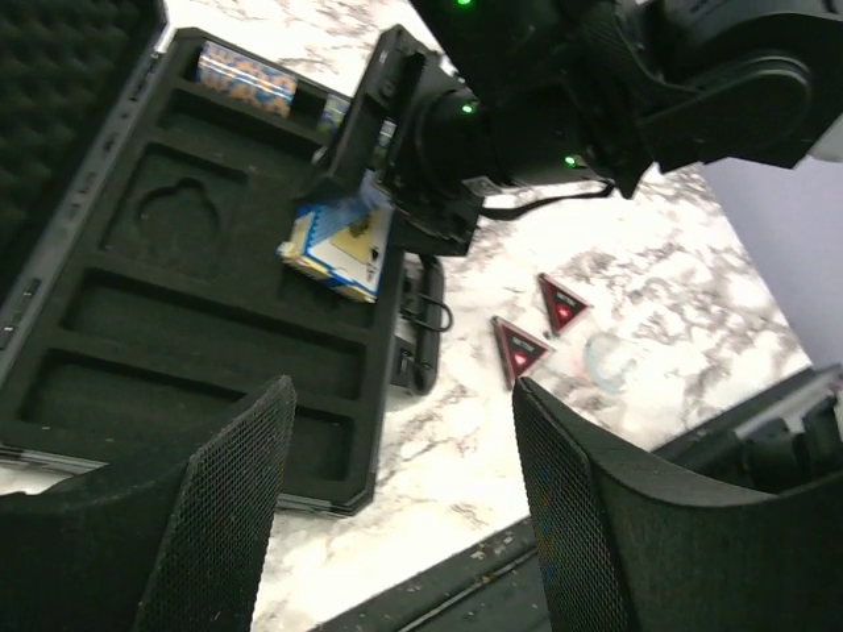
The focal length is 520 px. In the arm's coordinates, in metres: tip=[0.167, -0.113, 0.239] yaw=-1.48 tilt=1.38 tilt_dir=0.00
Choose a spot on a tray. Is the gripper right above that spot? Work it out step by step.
Tray: pixel (150, 315)
Spot straight below the gripper: (262, 500)
Gap right in the image ~ -0.089 m
Gap up in the image ~ 0.097 m
Image right, in the arm's axes = (cos(yaw), sin(yaw)) = (cos(-1.48), sin(-1.48)) = (0.091, -0.996)
Image up, in the arm's axes = (-sin(yaw), cos(yaw)) = (0.996, 0.091)
Move = gap right * image right + gap up * image up = -0.089 * (0.091, -0.996) + 0.097 * (0.996, 0.091) = (0.089, 0.097) m
Target = tip + move = (0.167, -0.113) + (0.089, 0.097) = (0.256, -0.016) m
Distance to move = sqrt(0.089**2 + 0.097**2) = 0.132 m
Lined up (within 0.02 m)? 0.132 >= 0.02, so no
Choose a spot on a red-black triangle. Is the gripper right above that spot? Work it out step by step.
Red-black triangle: pixel (522, 349)
Spot straight below the gripper: (262, 500)
Gap right in the image ~ 0.212 m
Gap up in the image ~ 0.146 m
Image right, in the arm's axes = (cos(yaw), sin(yaw)) = (cos(-1.48), sin(-1.48)) = (0.091, -0.996)
Image up, in the arm's axes = (-sin(yaw), cos(yaw)) = (0.996, 0.091)
Move = gap right * image right + gap up * image up = 0.212 * (0.091, -0.996) + 0.146 * (0.996, 0.091) = (0.165, -0.198) m
Target = tip + move = (0.167, -0.113) + (0.165, -0.198) = (0.332, -0.311) m
Distance to move = sqrt(0.165**2 + (-0.198)**2) = 0.258 m
Lined up (within 0.02 m)? 0.258 >= 0.02, so no
